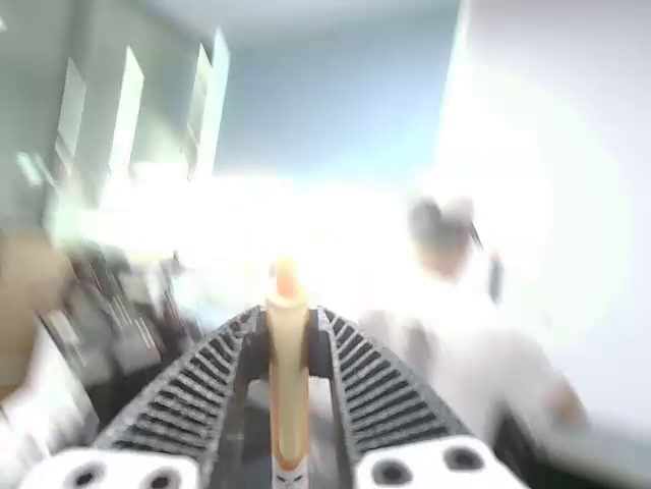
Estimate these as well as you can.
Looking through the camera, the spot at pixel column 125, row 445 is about 8.0 centimeters away.
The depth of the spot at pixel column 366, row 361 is 10.5 centimeters.
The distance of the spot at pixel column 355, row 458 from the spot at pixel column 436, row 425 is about 1.8 centimeters.
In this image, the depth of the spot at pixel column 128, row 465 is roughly 7.2 centimeters.
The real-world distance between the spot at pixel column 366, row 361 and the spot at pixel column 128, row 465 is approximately 5.3 centimeters.
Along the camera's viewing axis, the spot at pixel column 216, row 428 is 8.4 centimeters out.
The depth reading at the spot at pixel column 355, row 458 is 7.8 centimeters.
